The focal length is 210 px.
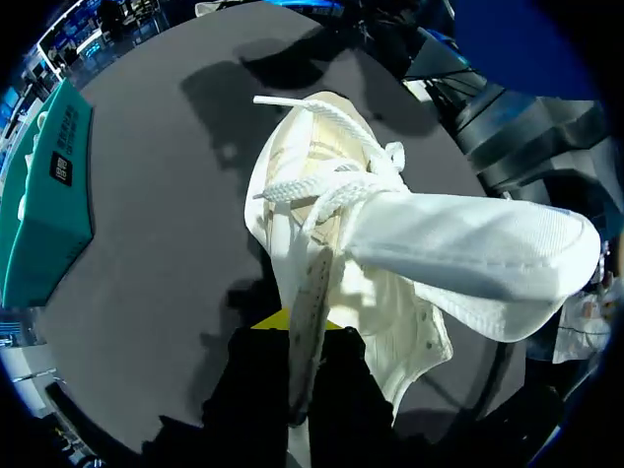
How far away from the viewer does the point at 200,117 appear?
9.17 inches

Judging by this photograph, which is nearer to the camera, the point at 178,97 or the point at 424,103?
the point at 178,97

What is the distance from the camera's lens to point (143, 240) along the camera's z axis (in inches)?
7.59

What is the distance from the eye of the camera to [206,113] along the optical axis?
235 mm

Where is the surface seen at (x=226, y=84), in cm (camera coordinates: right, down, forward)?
(-13.6, -24.1, 25.0)

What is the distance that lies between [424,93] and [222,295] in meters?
0.927

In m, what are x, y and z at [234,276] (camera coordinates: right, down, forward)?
(-0.081, 0.044, 0.204)

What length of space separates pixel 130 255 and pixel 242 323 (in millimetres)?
168

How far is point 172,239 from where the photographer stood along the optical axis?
0.200 metres

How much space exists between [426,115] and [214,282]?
1.377 ft

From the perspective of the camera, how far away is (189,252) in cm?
20.1

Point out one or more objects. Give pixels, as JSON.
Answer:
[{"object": "shoe", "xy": [373, 244]}]

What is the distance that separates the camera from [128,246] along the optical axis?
0.187m

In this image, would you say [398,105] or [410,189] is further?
[398,105]

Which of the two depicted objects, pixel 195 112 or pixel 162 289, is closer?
pixel 162 289

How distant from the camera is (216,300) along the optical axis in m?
0.197

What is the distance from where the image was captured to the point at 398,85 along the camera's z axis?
302mm

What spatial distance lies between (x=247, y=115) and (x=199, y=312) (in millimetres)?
255
